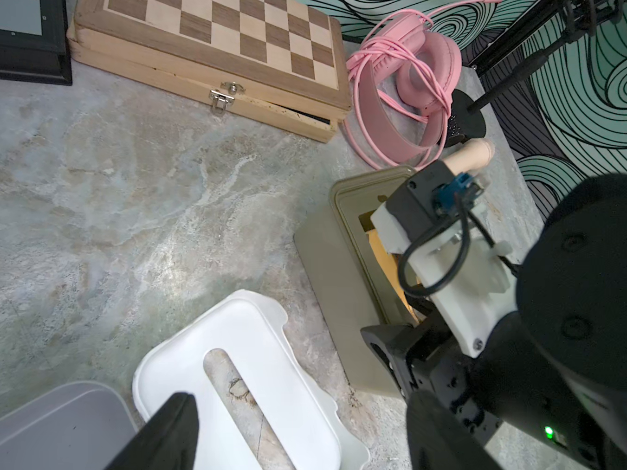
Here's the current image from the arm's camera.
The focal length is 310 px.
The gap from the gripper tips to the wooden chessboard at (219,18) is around 36.8 centimeters.
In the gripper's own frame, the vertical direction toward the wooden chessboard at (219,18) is up.
